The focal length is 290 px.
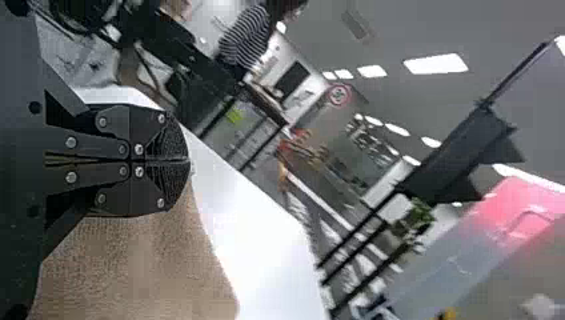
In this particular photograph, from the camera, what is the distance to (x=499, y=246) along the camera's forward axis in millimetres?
1906

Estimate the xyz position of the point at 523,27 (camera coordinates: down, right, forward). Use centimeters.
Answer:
(-126.2, 226.7, 275.5)

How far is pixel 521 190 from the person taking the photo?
7.094 ft

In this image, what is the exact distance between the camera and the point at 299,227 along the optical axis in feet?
2.631

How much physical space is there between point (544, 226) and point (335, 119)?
4.445 m

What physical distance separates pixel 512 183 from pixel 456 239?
62.2 cm

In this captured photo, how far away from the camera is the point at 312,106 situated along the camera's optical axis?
598.6 centimetres

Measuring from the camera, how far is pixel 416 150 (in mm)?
6169

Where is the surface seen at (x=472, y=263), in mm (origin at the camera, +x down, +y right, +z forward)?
(714, 1267, 1959)

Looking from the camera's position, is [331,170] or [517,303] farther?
[331,170]

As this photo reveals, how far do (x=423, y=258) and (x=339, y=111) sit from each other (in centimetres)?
409.3

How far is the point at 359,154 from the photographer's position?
617.7 cm

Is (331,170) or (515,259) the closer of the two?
(515,259)

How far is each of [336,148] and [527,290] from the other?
458.5 cm

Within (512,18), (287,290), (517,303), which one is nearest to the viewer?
(287,290)

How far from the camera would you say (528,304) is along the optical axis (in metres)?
1.605

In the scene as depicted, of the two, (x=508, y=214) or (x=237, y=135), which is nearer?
(x=508, y=214)

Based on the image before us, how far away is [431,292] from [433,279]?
0.321ft

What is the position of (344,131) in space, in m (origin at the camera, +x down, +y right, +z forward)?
(-0.578, 1.213, 6.102)

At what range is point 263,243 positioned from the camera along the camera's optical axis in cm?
57.5

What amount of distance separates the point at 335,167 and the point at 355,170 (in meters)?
0.442

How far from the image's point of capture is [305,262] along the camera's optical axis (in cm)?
65.0

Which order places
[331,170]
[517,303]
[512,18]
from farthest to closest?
[331,170]
[512,18]
[517,303]
